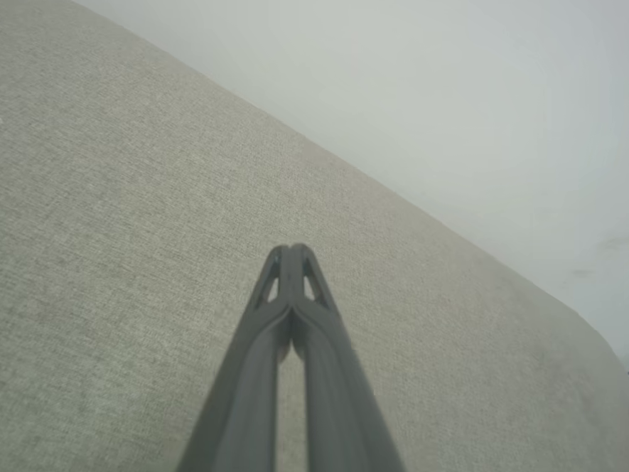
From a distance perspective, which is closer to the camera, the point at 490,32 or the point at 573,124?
the point at 490,32

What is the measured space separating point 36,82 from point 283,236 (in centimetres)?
21.5

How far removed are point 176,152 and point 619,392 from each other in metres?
0.615

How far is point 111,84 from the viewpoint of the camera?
0.957ft

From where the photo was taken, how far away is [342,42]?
0.541 m

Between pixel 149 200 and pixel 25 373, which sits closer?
pixel 25 373

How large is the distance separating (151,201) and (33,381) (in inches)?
4.83

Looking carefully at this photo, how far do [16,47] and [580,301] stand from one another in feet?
3.612

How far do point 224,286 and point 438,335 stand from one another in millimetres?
196

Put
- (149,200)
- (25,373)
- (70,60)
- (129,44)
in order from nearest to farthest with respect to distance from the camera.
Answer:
(25,373)
(149,200)
(70,60)
(129,44)

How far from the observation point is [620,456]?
0.358m

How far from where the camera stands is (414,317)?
1.000 feet

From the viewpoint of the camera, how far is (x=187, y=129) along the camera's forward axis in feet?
1.007

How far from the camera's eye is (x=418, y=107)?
596 mm

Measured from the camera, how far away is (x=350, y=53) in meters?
0.550

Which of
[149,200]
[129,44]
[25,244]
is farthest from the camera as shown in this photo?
[129,44]

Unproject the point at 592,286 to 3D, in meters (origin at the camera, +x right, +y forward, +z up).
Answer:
(0.647, 0.816, -0.117)

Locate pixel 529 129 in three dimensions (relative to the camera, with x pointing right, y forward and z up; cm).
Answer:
(37.3, 60.7, 18.7)

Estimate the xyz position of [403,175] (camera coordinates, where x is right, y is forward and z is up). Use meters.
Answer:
(0.170, 0.674, 0.118)

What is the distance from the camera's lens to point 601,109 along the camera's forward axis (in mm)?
582

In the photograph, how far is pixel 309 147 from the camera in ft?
1.399

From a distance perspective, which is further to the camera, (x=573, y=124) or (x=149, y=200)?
(x=573, y=124)

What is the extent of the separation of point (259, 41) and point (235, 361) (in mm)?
590
